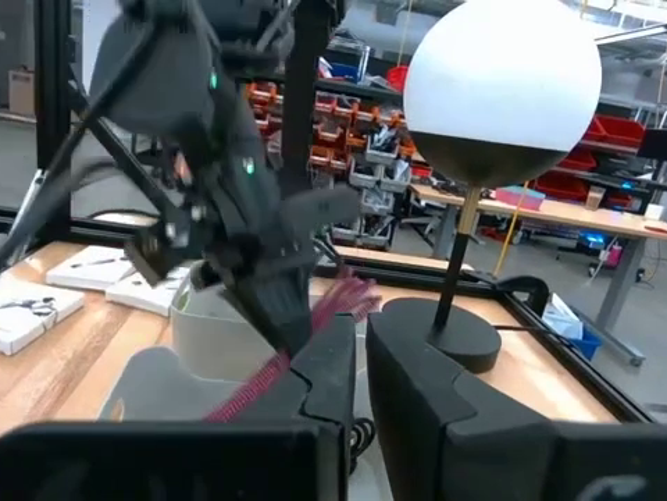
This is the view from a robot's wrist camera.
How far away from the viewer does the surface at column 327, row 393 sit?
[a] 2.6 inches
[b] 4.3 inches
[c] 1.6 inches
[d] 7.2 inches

a

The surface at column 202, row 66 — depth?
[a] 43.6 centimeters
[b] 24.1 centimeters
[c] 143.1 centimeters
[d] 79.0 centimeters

b

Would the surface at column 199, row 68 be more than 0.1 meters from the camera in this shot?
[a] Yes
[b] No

a

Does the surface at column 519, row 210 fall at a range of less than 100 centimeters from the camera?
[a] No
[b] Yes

a

